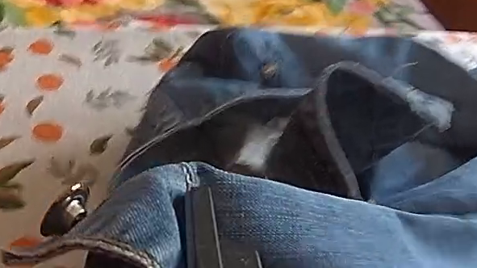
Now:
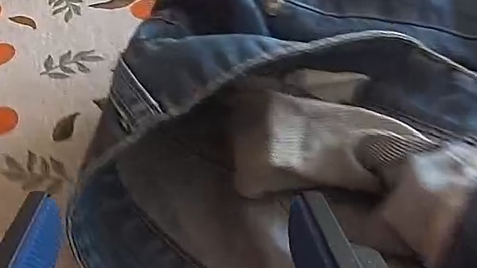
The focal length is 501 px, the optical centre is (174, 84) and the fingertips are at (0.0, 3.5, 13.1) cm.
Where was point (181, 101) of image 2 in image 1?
[193, 120]
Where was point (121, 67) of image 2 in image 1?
[147, 107]
